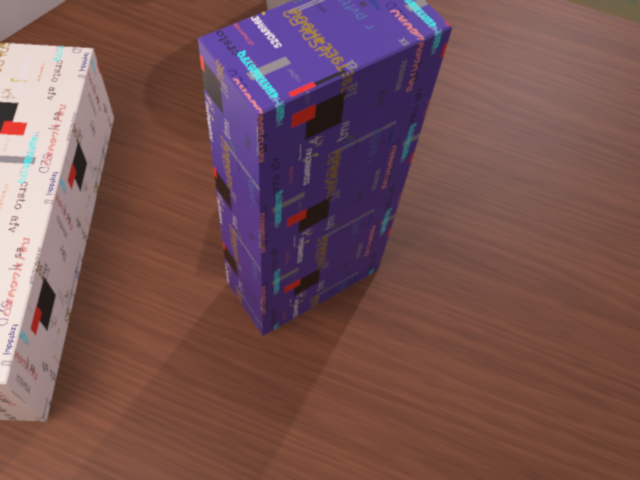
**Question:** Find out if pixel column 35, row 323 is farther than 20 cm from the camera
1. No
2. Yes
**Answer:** 2

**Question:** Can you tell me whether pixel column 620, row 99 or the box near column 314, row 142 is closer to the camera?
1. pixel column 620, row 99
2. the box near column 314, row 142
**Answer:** 2

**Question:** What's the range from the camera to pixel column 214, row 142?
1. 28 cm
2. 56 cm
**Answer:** 1

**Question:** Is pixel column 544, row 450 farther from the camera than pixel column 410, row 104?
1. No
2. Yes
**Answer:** 2

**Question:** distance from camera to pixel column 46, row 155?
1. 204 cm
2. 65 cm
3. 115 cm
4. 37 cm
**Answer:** 4

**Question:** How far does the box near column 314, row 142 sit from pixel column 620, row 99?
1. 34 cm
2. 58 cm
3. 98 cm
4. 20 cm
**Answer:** 1

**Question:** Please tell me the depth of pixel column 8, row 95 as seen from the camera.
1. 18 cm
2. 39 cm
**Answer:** 2

